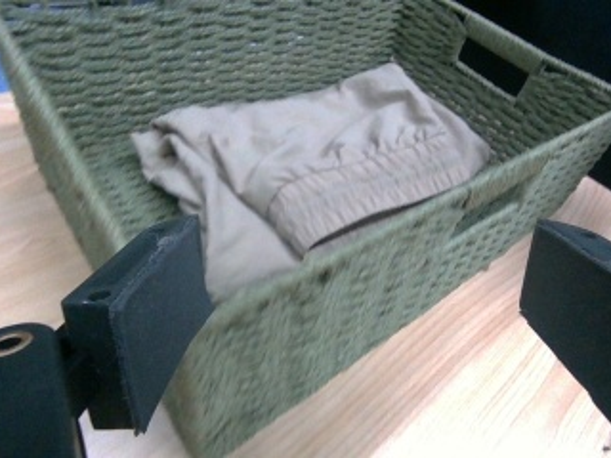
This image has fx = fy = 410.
clothing (x, y) - [323, 166]
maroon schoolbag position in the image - not in this picture
closer one (the point at [79, 172], the point at [4, 399]) - the point at [4, 399]
viewer distance to the basket at [323, 315] - 0.176 m
